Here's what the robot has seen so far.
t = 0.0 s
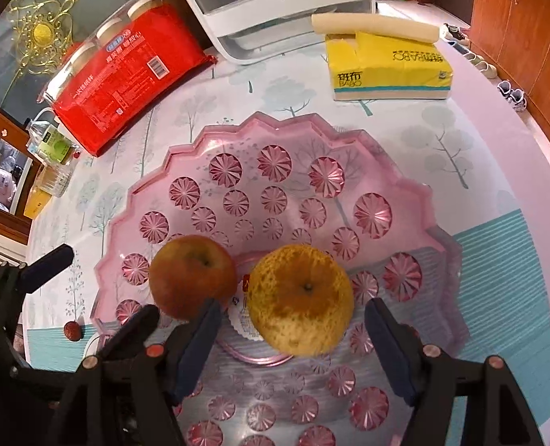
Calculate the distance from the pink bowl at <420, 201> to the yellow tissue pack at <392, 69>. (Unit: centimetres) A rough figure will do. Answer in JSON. {"answer_cm": 16}
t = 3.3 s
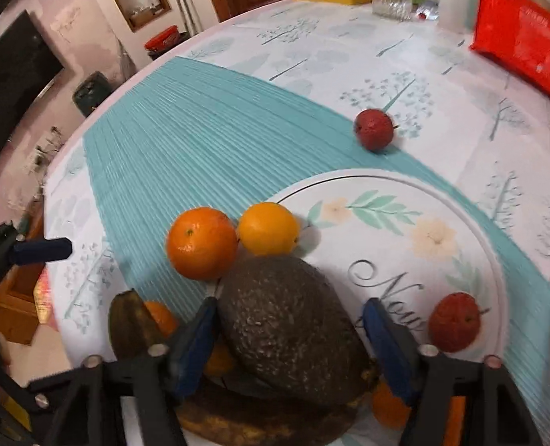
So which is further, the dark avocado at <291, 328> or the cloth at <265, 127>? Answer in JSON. {"answer": "cloth"}
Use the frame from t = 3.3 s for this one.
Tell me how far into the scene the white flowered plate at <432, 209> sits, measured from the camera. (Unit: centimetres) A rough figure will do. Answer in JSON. {"answer_cm": 14}
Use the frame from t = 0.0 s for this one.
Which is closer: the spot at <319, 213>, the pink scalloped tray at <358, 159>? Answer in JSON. {"answer": "pink scalloped tray at <358, 159>"}
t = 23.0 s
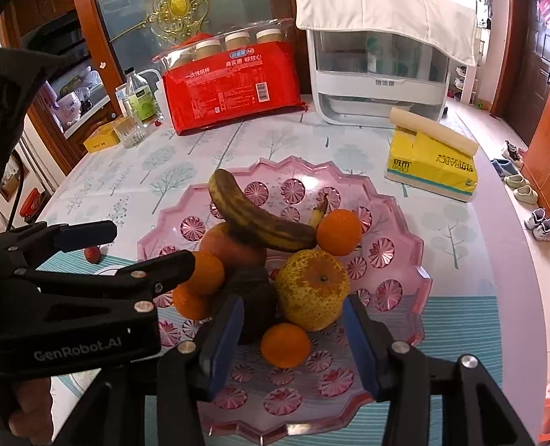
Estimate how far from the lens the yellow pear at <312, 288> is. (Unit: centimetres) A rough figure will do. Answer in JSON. {"answer_cm": 18}
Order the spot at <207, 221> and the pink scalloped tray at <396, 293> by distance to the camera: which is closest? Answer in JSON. {"answer": "pink scalloped tray at <396, 293>"}
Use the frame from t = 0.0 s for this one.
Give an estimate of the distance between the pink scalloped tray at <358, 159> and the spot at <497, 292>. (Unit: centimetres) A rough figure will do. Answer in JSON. {"answer_cm": 16}
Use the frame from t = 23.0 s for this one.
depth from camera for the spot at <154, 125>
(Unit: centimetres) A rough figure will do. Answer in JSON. {"answer_cm": 61}
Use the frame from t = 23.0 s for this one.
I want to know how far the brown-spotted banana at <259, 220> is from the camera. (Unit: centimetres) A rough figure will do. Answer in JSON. {"answer_cm": 21}
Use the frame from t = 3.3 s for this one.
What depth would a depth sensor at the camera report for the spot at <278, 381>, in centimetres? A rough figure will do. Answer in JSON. {"answer_cm": 8}
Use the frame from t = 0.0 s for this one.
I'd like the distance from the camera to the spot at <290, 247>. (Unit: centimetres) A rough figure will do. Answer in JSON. {"answer_cm": 15}
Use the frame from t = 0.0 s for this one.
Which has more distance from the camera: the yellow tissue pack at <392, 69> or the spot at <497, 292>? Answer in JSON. {"answer": "yellow tissue pack at <392, 69>"}
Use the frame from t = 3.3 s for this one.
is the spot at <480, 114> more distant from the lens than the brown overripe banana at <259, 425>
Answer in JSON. {"answer": true}
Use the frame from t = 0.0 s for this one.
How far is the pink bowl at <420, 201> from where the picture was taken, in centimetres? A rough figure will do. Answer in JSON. {"answer_cm": 12}
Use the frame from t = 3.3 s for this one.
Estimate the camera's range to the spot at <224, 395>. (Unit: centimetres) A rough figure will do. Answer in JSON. {"answer_cm": 10}
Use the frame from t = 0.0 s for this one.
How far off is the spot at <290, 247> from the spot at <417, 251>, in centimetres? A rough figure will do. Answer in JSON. {"answer_cm": 8}
